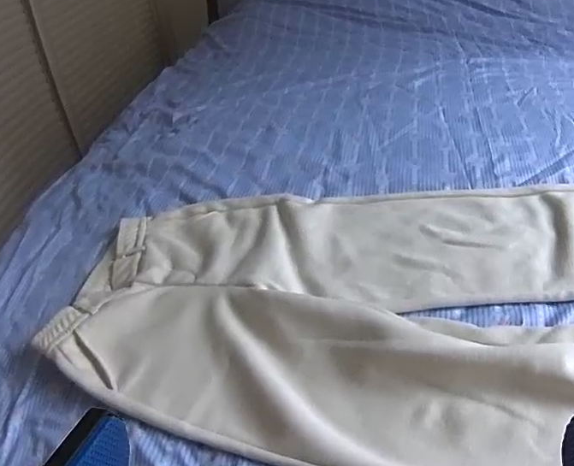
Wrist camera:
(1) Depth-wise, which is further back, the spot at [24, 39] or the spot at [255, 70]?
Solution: The spot at [24, 39].
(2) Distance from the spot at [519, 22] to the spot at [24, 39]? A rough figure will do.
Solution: The distance is about 1.6 metres.
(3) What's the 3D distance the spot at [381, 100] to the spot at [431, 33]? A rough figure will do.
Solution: That's roughly 0.5 metres.
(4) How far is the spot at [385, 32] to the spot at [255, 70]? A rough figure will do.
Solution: Approximately 0.4 metres.
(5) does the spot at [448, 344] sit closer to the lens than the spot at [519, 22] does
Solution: yes
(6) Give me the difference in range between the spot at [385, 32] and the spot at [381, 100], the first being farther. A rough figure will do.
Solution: by 0.4 metres
